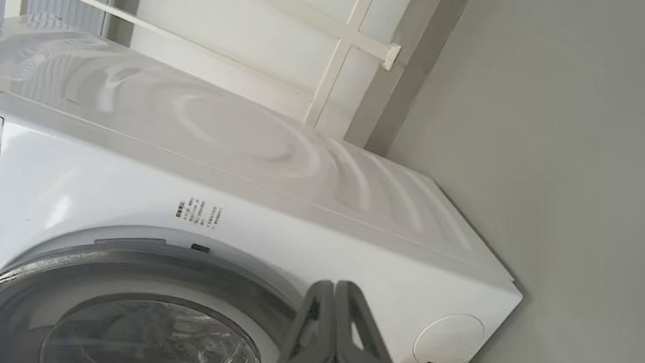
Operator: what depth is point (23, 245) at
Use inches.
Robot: 17.7 in
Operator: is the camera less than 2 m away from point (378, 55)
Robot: yes
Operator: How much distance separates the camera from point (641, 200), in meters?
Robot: 0.474 m
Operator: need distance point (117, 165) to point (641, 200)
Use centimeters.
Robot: 56.8 cm
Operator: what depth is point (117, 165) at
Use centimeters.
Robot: 42.6 cm
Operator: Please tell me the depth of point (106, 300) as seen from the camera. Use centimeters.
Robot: 47.8 cm
